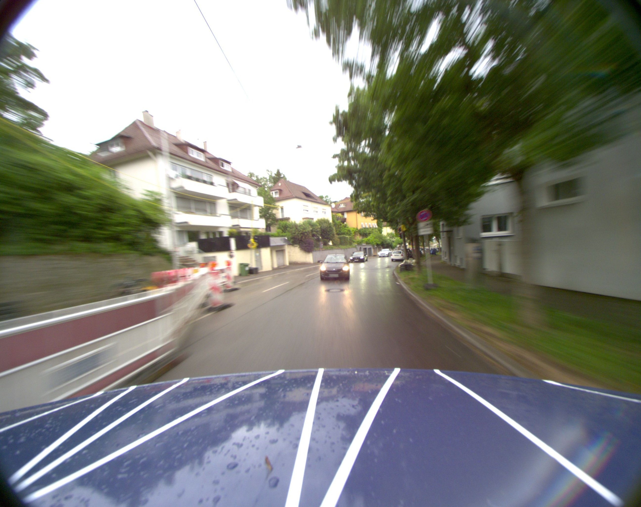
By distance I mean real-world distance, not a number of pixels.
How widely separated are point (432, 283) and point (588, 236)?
461 cm

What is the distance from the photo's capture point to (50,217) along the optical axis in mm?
7717

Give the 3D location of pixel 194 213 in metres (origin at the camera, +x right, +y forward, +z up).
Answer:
(-10.40, 18.42, 3.49)

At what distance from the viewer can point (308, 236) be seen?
31482 millimetres

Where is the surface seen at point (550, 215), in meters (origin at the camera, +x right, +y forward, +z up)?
(6.92, 6.79, 1.23)

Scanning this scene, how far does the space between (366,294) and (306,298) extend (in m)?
2.34

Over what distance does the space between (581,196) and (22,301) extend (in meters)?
16.1

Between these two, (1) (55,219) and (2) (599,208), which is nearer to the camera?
(2) (599,208)

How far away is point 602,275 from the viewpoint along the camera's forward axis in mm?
5529

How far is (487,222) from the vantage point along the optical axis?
1564 centimetres

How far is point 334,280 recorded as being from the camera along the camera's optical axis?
42.9ft

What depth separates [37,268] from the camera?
7382mm

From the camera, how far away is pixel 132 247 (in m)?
10.7

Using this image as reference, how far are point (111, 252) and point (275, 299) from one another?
299 inches

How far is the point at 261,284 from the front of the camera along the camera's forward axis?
42.9ft

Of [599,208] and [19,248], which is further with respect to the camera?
[19,248]

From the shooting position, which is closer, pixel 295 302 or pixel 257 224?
pixel 295 302

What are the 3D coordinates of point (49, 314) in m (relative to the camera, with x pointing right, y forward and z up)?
(-8.93, 7.38, -1.90)

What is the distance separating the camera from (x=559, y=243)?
6.59 m

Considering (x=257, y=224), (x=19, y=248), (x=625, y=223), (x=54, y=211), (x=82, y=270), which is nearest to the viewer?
(x=625, y=223)

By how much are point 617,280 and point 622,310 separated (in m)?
0.71

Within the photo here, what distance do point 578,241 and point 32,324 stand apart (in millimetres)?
14525

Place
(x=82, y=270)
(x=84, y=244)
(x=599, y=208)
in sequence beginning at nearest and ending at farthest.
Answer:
1. (x=599, y=208)
2. (x=82, y=270)
3. (x=84, y=244)
